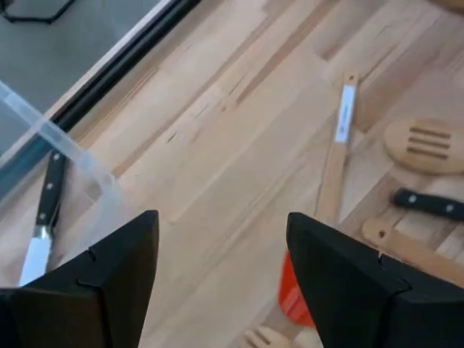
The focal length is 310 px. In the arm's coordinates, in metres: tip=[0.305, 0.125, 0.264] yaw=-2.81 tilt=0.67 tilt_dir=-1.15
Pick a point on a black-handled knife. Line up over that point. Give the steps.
Black-handled knife: at (449, 208)
Where the gripper would land: (220, 264)
Error right in the image ≈ 0.237 m
Error up in the image ≈ 0.054 m
Image right, in the arm's axes = (cos(yaw), sin(yaw)) = (cos(-2.81), sin(-2.81)) = (-0.946, -0.326)
Image up, in the arm's axes = (-sin(yaw), cos(yaw)) = (0.326, -0.946)
Move = error right × image right + error up × image up = 0.237 × (-0.946, -0.326) + 0.054 × (0.326, -0.946) = (-0.207, -0.128) m
New position = tip + move = (0.305, 0.125) + (-0.207, -0.128) = (0.098, -0.003) m
Length of the move = √((-0.207)² + (-0.128)²) = 0.243 m
Lined up before the move (within 0.02 m)? 0.243 ≥ 0.02, so no
